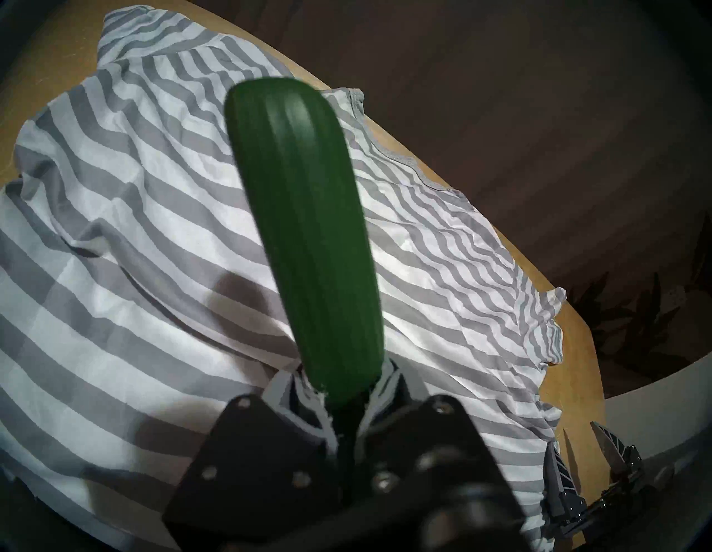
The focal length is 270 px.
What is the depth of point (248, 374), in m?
0.144
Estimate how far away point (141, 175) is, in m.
0.151
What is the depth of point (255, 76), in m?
0.267
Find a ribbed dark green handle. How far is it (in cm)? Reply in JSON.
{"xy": [285, 133], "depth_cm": 5.9}
